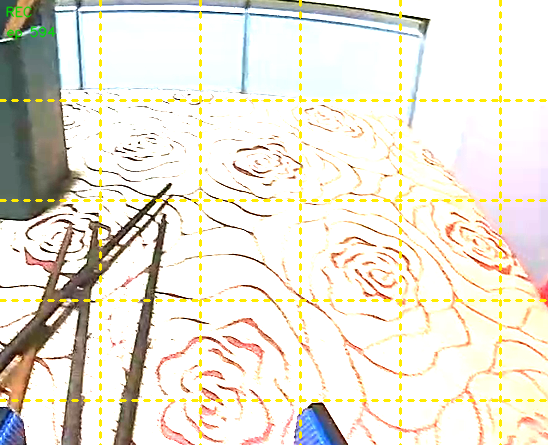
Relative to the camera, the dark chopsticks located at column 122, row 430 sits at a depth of 16.6 cm.
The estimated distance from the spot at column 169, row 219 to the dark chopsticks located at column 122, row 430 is 15.7 cm.
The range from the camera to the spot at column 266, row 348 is 21.9 cm.
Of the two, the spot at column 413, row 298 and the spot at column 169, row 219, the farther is the spot at column 169, row 219.
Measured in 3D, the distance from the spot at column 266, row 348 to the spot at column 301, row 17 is 94.8 cm.
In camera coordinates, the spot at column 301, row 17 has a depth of 103.0 cm.
